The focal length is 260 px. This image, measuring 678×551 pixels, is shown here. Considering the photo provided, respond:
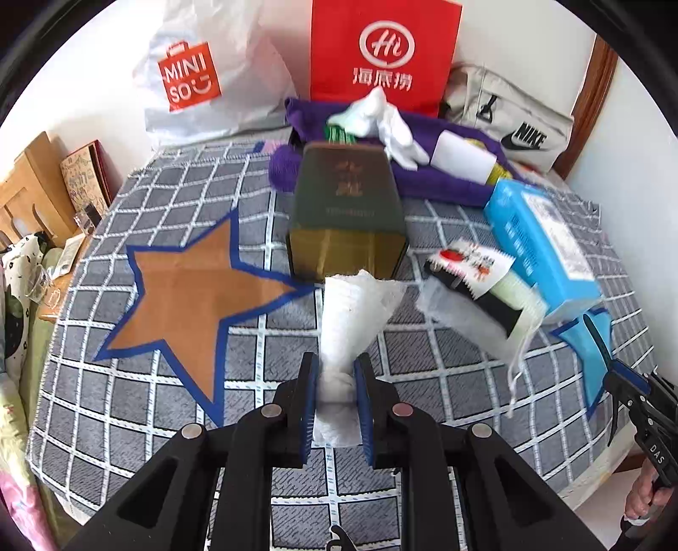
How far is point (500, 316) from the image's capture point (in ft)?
0.565

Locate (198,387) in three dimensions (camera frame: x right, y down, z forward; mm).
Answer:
(-95, 64, 155)

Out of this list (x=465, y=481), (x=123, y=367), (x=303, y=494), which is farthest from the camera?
(x=123, y=367)

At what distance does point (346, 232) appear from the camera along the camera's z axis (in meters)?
0.159

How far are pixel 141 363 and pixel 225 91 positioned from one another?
33.0cm

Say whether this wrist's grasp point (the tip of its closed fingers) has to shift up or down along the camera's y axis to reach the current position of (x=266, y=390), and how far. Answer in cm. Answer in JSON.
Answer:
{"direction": "down", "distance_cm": 2.8}

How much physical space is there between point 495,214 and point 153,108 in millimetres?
491

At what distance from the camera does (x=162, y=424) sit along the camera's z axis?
0.137m

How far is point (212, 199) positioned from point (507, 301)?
0.999 ft

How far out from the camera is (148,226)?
0.225 m

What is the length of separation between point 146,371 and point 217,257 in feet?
0.375

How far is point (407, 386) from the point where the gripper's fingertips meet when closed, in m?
0.069

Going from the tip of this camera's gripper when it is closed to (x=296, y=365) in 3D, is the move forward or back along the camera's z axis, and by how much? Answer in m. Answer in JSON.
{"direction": "forward", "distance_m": 0.039}

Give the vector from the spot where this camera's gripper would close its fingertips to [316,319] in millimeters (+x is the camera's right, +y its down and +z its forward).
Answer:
(-13, -16, 60)

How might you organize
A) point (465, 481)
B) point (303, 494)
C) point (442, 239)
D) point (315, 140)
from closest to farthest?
point (465, 481)
point (303, 494)
point (442, 239)
point (315, 140)

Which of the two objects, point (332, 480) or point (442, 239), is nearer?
point (332, 480)

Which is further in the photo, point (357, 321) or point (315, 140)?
point (315, 140)

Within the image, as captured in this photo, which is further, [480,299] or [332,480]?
[480,299]

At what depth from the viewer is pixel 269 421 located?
2.79 inches

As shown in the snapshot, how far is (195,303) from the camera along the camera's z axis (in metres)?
0.187

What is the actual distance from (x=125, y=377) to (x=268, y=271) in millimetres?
151

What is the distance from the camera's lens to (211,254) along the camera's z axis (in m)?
0.212

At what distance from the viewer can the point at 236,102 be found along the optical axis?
26.7 centimetres

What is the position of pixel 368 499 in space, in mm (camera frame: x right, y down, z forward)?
(21, 130, 127)

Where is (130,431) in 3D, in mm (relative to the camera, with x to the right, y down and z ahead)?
(-151, 101, 127)

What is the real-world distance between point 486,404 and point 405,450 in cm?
14.2

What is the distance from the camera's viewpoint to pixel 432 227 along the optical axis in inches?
9.84
